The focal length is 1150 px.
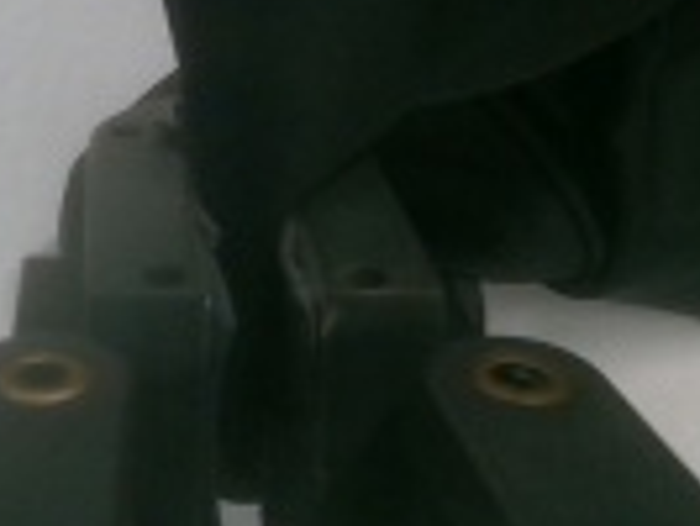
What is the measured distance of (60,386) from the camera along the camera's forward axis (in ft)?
0.239

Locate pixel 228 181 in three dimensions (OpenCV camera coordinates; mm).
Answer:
(-11, -7, 99)

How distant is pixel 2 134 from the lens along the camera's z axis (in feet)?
0.736

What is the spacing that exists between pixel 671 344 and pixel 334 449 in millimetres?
244

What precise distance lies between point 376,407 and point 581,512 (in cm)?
2.0

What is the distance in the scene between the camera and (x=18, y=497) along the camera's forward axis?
62 millimetres

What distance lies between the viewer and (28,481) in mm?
64

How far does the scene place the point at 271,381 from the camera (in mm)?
93

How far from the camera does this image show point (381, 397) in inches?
3.29

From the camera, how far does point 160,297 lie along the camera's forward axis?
3.21 inches

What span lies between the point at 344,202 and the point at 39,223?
136mm

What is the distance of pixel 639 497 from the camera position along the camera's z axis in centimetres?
6.9

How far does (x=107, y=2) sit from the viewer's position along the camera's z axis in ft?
0.837

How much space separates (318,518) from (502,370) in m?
0.018

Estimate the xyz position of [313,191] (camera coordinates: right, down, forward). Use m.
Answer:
(-0.004, -0.006, 0.103)

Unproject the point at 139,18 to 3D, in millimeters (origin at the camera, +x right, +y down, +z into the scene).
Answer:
(-49, -57, 259)
